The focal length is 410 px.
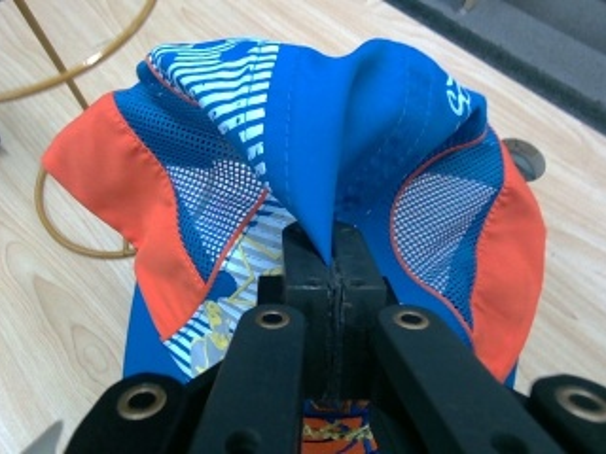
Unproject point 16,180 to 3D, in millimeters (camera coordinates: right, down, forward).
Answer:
(-259, -42, 356)

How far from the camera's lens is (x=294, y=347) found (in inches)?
2.55

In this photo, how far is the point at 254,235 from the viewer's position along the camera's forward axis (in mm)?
135

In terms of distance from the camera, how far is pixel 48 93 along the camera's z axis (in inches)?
15.92

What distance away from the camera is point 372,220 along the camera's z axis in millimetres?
144

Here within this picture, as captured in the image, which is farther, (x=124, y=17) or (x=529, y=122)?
(x=124, y=17)

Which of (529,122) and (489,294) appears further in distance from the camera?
(529,122)

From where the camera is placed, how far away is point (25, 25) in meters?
0.452

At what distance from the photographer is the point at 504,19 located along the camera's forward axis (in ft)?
4.616

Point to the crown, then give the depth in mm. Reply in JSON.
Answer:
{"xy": [328, 142], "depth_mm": 107}

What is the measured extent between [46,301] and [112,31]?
1.033 feet

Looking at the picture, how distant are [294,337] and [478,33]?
1.574m

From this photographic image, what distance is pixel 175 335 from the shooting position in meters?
0.147

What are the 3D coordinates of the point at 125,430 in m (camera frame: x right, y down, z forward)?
(-0.023, 0.026, 0.051)

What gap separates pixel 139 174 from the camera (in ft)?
0.498

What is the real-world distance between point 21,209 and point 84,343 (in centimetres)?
14.0

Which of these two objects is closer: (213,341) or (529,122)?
(213,341)

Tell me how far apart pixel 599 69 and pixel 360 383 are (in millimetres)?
1605
